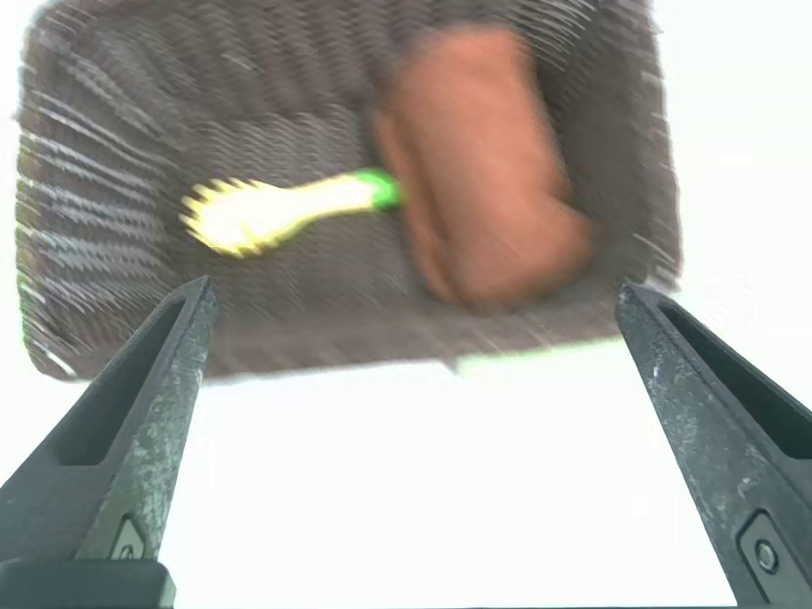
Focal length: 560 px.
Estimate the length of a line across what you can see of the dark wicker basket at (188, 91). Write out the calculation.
Physical size ≈ 29.4 cm
Opposite edges: (18, 189), (675, 189)
Size in pixels = 675 − 18 = 657 px
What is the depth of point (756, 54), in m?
0.34
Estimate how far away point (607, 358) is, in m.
0.31
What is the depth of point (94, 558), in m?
0.06
